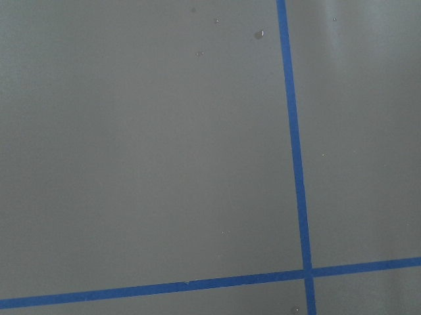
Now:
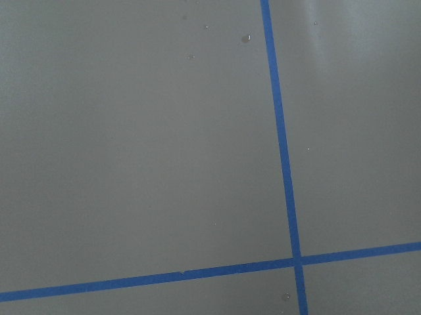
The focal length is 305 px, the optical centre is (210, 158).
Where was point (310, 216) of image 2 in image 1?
[323, 226]
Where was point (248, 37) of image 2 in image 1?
[261, 33]
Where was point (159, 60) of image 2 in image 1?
[166, 56]
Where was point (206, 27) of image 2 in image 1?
[217, 21]
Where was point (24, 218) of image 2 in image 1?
[20, 223]
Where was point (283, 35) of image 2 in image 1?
[299, 32]
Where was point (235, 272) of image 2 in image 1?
[243, 283]
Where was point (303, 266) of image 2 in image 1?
[314, 279]
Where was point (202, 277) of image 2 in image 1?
[208, 288]
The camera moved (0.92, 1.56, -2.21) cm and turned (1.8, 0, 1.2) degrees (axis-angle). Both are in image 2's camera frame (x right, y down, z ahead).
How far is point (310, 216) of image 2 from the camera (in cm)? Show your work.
Match in image 1: (323, 226)
Lens distortion: small
With the camera's turn undone = (323, 226) rotated by (-1.8, 0, -1.2) degrees = (325, 234)
Disparity in y = 234 − 216 = 18 px
Pixels from centre = 234 − 158 = 76 px
Depth = (focal length × move down − pixels from centre × move ahead) / disparity = (305 × 1.56 − 76 × (-2.21)) / 18 = (475.8 − (-167.96)) / 18 = 643.76 / 18 = 35.8 cm
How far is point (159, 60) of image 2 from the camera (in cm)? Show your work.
Match in image 1: (166, 56)
Lens distortion: small
With the camera's turn undone = (166, 56) rotated by (-1.8, 0, -1.2) degrees = (164, 67)
Disparity in y = 67 − 60 = 7 px, too small to triangulate
Depth ≈ 37.0 cm
